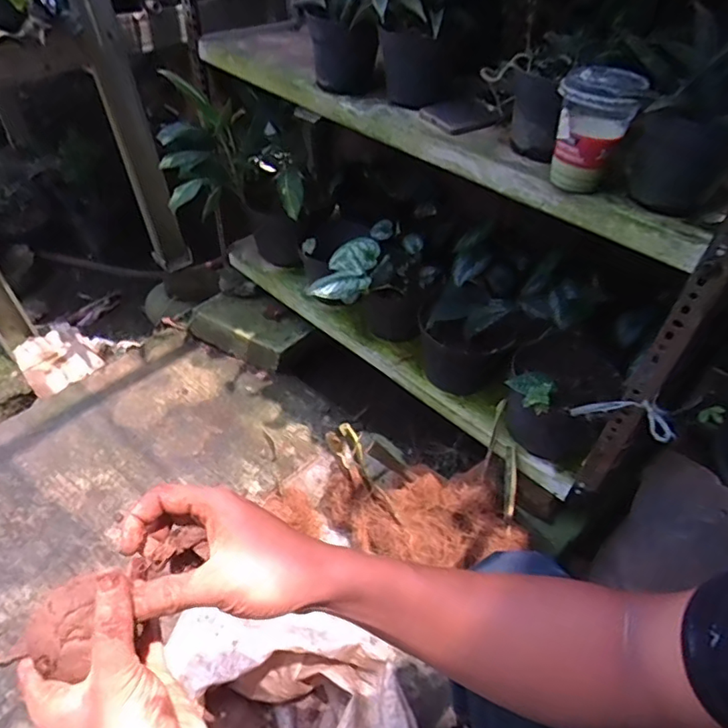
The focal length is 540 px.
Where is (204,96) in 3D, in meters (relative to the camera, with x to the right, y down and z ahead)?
(-0.296, -0.496, 0.994)

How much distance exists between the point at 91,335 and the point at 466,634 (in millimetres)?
1274

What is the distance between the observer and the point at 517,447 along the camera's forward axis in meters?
0.924

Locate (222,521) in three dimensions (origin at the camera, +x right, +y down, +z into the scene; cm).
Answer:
(-9.4, 10.4, 35.5)

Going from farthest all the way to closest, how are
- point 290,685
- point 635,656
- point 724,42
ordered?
1. point 290,685
2. point 724,42
3. point 635,656

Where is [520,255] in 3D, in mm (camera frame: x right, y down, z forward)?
(301, -208, 1026)

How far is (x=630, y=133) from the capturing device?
22.57 inches

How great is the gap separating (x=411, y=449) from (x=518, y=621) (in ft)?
2.835

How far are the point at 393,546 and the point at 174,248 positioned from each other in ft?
3.087

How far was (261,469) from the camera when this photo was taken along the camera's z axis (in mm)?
1044

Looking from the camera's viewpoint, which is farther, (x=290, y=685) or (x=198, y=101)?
(x=198, y=101)

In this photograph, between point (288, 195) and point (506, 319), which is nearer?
point (506, 319)

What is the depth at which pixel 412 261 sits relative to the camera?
3.430ft

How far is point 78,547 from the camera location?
3.036ft

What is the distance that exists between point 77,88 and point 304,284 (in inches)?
53.48

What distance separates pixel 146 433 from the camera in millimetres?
1105

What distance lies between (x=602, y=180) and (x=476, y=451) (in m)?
0.716

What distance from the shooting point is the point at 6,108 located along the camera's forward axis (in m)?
1.840

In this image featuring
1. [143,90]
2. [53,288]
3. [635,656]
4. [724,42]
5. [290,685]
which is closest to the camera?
[635,656]

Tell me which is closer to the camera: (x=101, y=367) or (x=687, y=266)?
(x=687, y=266)

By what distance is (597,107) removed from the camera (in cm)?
55.0

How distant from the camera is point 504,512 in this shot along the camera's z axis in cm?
90.7

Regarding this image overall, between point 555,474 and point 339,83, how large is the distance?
2.314 ft
